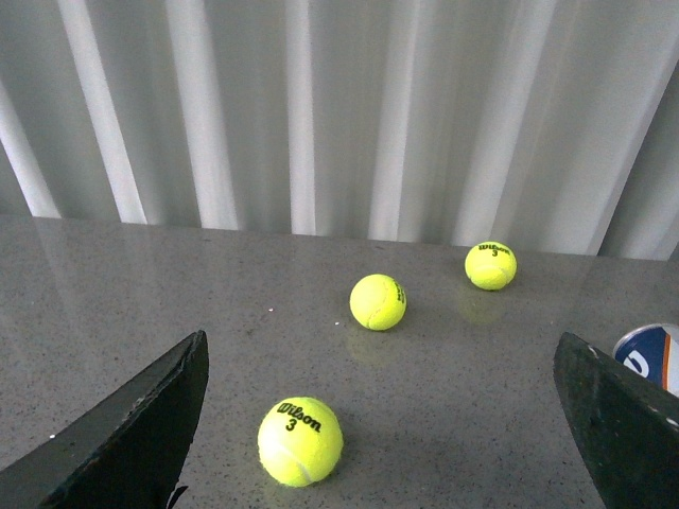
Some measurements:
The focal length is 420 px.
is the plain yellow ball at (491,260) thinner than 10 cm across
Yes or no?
yes
